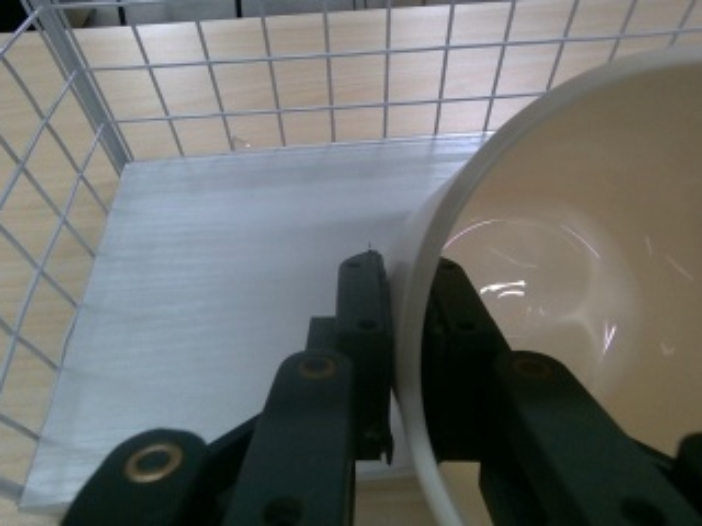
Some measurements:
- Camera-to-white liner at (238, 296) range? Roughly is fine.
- It's 181 millimeters away.
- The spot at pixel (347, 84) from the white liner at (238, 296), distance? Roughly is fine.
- Estimated: 166 millimeters.
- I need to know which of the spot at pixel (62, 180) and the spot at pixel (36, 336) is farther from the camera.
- The spot at pixel (62, 180) is farther.
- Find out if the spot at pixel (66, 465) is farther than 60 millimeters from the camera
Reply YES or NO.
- YES
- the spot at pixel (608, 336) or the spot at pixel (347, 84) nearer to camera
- the spot at pixel (608, 336)
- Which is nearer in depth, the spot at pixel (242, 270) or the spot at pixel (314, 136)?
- The spot at pixel (242, 270), it seems.
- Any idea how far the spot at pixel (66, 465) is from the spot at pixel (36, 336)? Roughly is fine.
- roughly 69 millimeters
